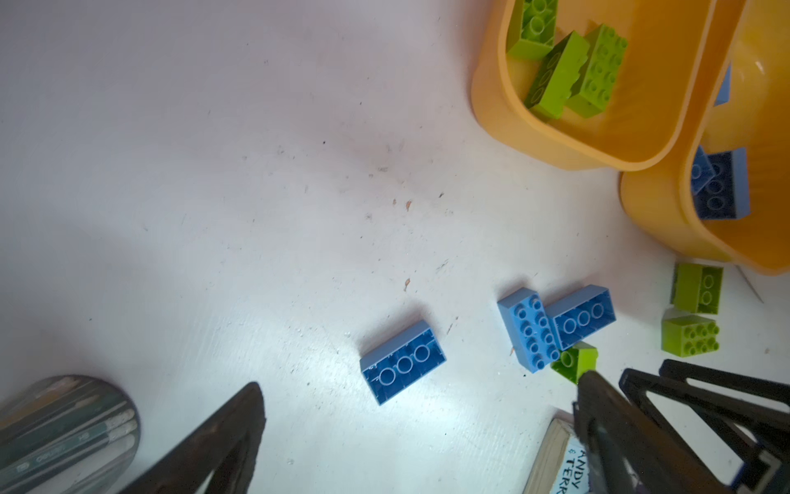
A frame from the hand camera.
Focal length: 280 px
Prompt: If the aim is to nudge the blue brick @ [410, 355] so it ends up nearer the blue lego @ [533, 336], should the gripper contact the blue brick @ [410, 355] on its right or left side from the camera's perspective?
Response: left

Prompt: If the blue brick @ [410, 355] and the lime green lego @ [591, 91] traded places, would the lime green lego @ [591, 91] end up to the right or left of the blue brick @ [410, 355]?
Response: left

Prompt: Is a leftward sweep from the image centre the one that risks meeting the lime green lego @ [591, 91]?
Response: no

